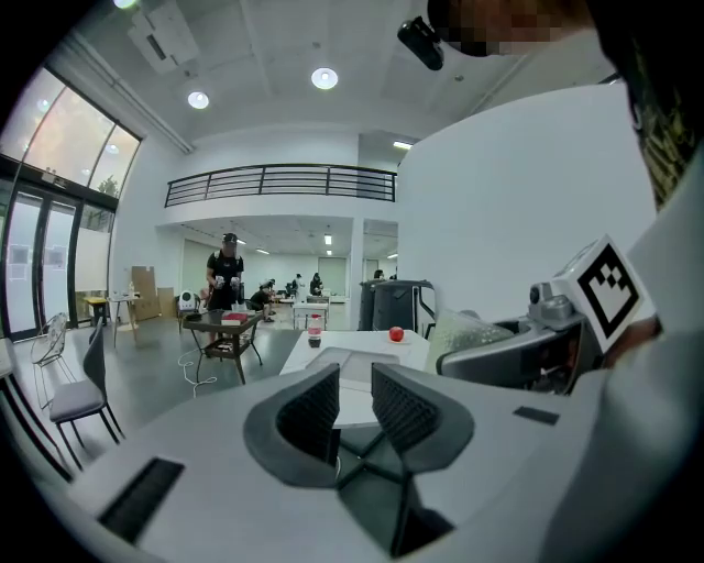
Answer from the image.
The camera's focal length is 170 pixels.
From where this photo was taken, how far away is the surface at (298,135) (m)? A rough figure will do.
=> Around 7.55m.
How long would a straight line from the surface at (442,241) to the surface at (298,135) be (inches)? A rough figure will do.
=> Around 394in.
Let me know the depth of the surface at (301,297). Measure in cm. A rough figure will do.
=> Around 1445cm.
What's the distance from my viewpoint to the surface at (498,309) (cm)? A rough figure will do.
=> Around 236cm.
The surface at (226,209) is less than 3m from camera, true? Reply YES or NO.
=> NO.
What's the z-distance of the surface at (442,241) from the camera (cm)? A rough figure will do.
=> Around 403cm.
